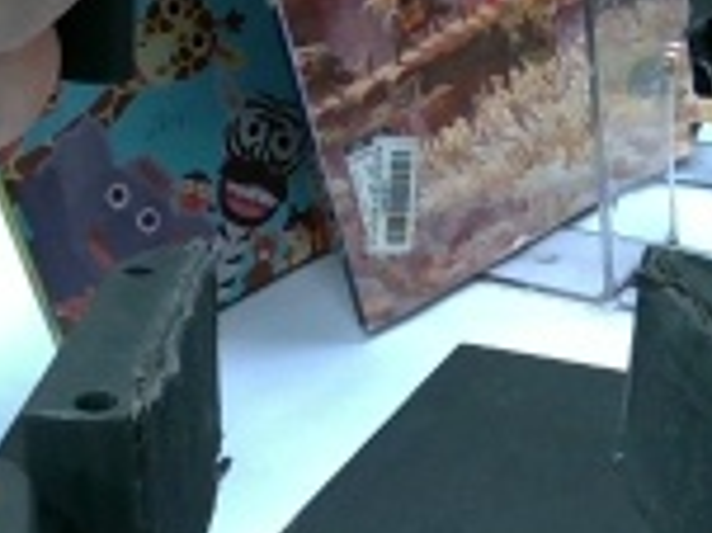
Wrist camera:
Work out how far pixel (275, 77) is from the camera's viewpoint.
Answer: around 40.0 centimetres
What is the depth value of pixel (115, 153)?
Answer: around 36.2 centimetres
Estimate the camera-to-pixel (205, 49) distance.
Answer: around 37.7 centimetres
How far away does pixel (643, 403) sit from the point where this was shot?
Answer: around 10.2 centimetres
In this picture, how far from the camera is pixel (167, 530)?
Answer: around 8.2 centimetres
